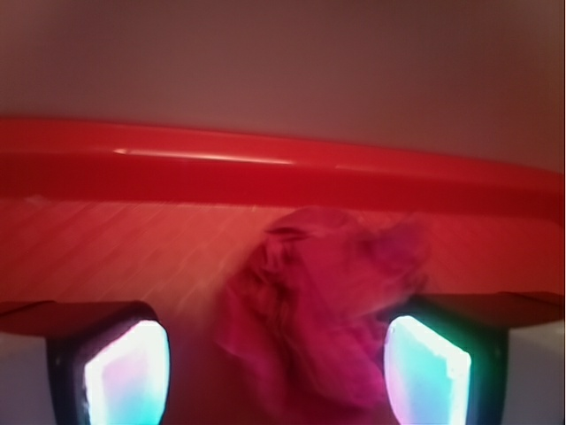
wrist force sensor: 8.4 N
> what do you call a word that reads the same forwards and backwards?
a palindrome
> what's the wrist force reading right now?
8.4 N
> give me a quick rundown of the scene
A crumpled reddish-pink cloth is lying in an orange-red tray with a raised rim along the far side. Two gripper fingers with glowing, whitish-teal tips come in from the bottom corners, on either side of the cloth. Beyond the rim is a plain, dull brownish-grey area.
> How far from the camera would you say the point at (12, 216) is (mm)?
roughly 89 millimeters
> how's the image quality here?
It's dim and soft, with a strong red cast and some blur.
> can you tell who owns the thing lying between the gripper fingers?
No, nothing in the photo shows who it belongs to.
